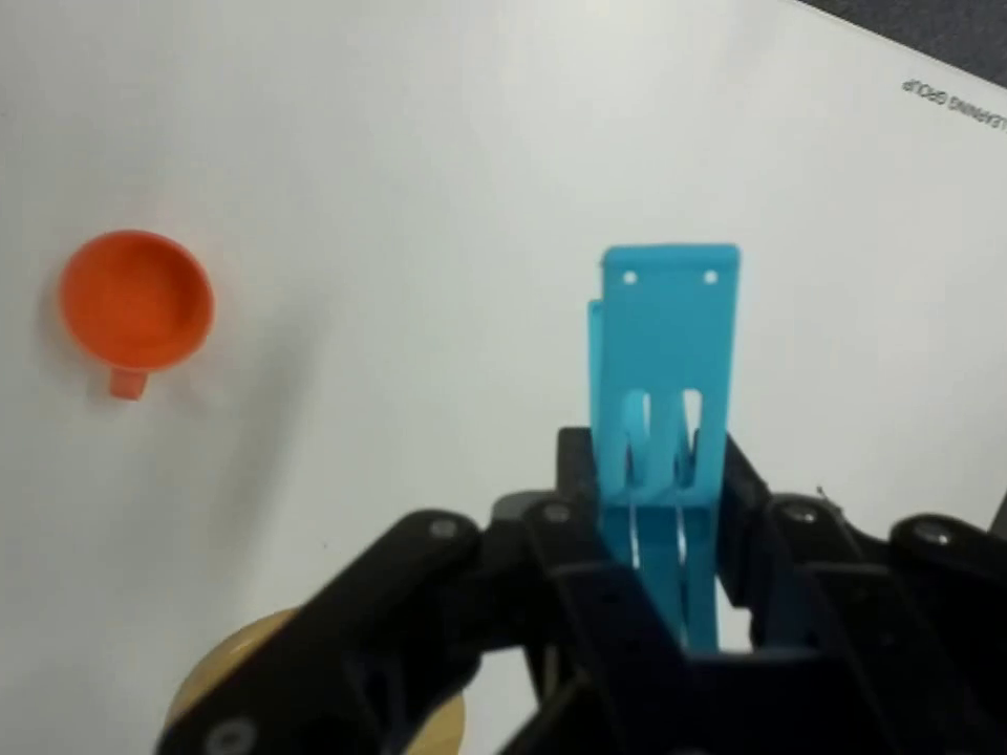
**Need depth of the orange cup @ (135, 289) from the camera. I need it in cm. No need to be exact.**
I'd say 33 centimeters.

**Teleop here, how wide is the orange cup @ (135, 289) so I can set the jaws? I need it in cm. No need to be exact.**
Around 6 centimeters, I'd say.

